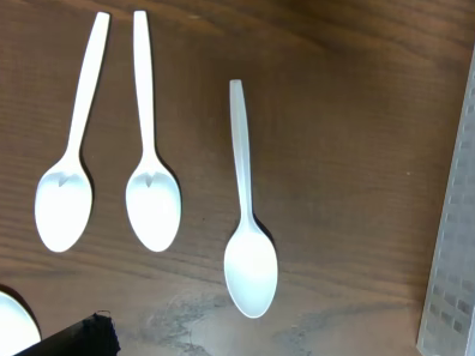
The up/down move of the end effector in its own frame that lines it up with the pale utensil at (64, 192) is 4.1 cm down.
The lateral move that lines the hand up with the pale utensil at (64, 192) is 15.9 cm left.
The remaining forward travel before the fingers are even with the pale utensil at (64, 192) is 17.1 cm.
